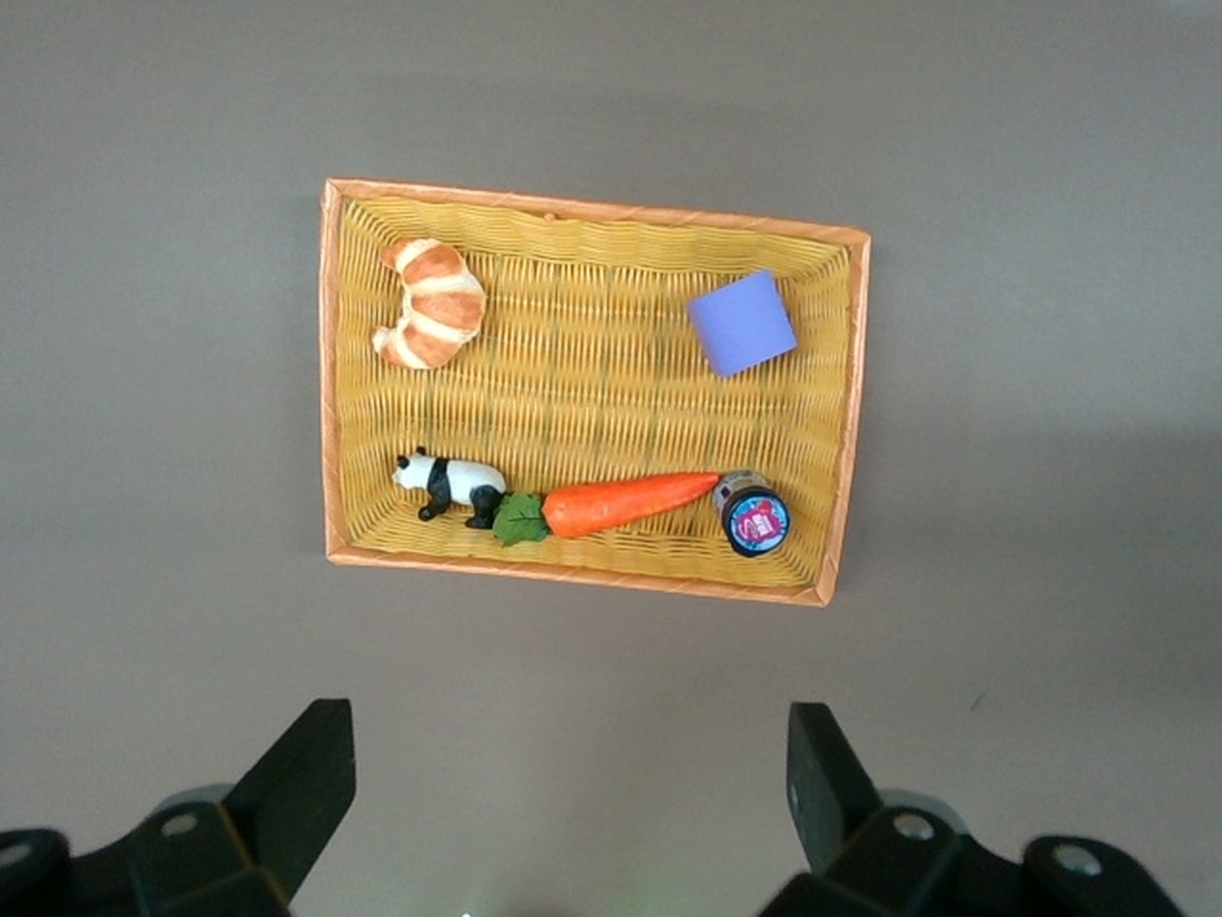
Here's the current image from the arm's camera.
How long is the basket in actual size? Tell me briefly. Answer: Estimated 0.398 meters.
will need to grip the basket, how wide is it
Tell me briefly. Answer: About 0.281 meters.
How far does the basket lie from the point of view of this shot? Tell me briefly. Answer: The depth is 0.608 meters.
